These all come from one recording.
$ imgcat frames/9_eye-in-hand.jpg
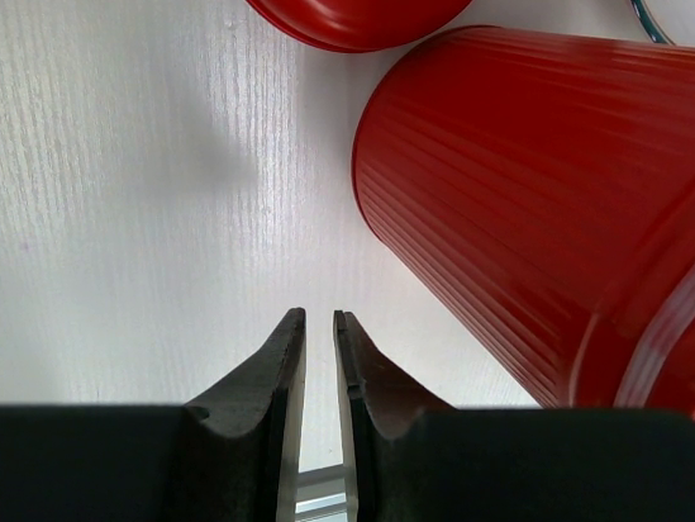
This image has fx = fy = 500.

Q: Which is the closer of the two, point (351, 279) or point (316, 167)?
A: Point (316, 167).
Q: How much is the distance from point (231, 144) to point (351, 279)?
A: Around 8.4 cm.
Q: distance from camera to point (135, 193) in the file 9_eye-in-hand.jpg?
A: Around 18.1 cm.
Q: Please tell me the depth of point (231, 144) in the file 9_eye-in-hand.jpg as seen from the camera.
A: Around 18.6 cm.
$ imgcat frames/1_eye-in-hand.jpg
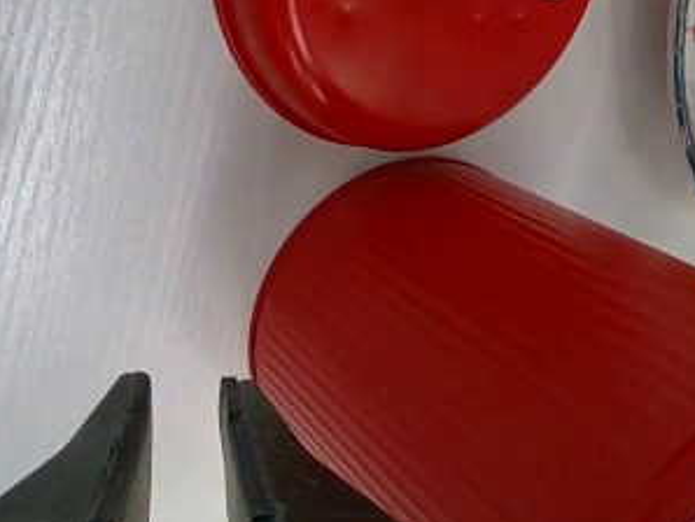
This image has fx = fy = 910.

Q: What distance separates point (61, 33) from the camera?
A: Around 21.0 cm.
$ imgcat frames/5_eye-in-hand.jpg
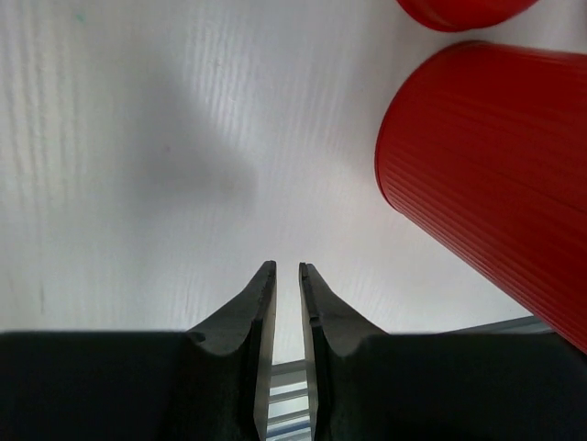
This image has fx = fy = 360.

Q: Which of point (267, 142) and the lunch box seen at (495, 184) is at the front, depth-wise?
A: The lunch box seen at (495, 184).
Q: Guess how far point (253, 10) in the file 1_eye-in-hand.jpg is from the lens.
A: Around 21.8 cm.
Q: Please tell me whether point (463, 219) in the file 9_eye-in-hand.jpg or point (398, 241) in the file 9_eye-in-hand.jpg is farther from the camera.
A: Point (398, 241) in the file 9_eye-in-hand.jpg.
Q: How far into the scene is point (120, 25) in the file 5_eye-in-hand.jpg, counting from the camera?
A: Around 12.6 cm.
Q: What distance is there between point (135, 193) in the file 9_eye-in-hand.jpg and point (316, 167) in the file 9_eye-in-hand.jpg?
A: Around 7.1 cm.
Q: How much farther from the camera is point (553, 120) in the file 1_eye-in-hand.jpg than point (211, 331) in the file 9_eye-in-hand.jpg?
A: 8.0 cm.
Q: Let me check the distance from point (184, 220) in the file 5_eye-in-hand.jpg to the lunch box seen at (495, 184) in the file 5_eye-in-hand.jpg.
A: Around 13.6 cm.
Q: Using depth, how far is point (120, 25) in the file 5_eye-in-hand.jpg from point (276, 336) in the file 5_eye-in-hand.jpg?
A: Around 19.5 cm.
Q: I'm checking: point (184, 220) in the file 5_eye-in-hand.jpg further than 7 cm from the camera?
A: Yes.
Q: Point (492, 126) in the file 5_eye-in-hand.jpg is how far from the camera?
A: Around 13.7 cm.
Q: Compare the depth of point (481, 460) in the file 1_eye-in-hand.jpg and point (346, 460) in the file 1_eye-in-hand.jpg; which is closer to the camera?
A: Point (481, 460) in the file 1_eye-in-hand.jpg.
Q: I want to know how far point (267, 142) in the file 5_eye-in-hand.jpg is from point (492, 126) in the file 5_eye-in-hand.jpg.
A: Around 9.6 cm.
